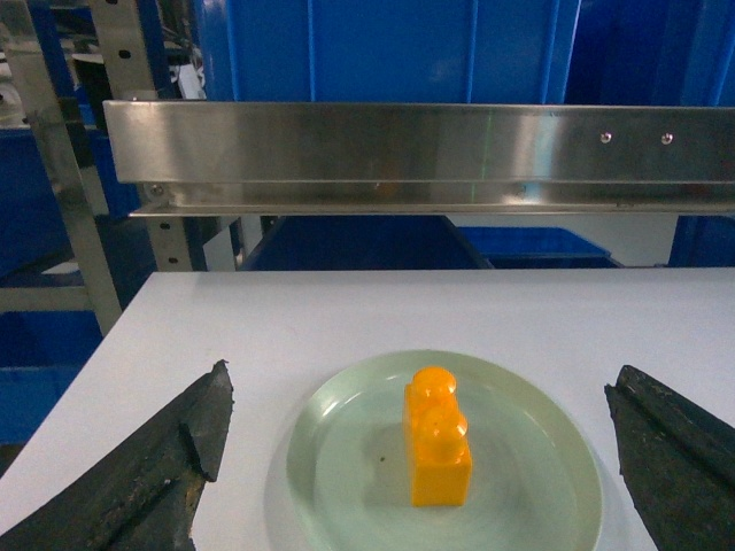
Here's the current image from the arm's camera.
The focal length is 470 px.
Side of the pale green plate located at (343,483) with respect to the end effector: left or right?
For the pale green plate located at (343,483), it's left.
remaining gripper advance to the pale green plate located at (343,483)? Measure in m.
0.102 meters from the fingertips.
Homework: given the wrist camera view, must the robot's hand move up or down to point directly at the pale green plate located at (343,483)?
Head down to aim at the pale green plate located at (343,483).
